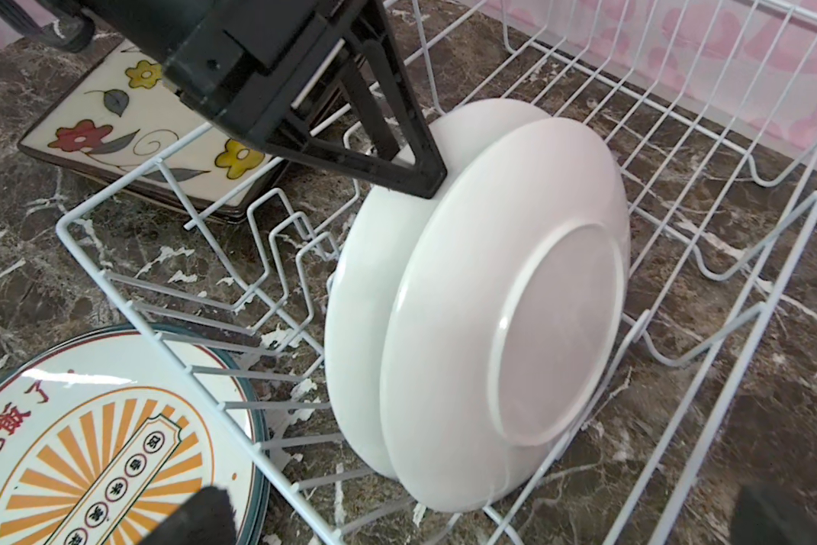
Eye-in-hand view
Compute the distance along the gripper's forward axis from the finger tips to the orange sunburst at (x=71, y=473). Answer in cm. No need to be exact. 15 cm
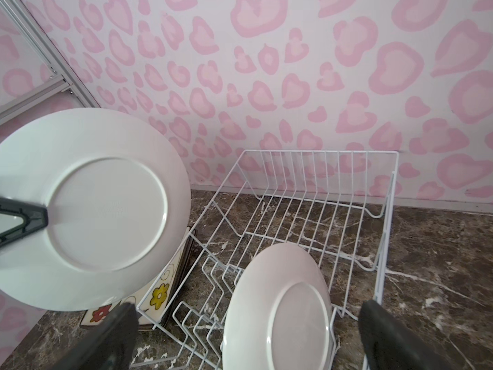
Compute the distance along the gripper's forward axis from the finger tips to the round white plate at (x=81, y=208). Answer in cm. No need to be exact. 11 cm
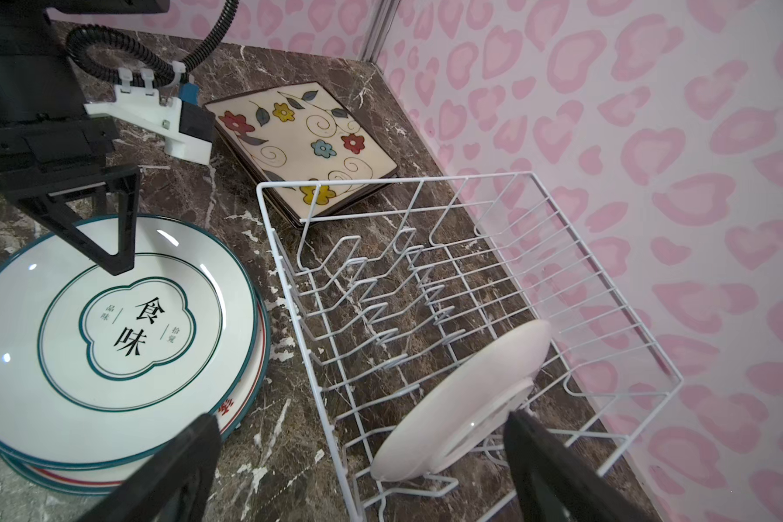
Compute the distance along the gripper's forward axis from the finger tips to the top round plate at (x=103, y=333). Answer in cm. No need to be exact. 14 cm
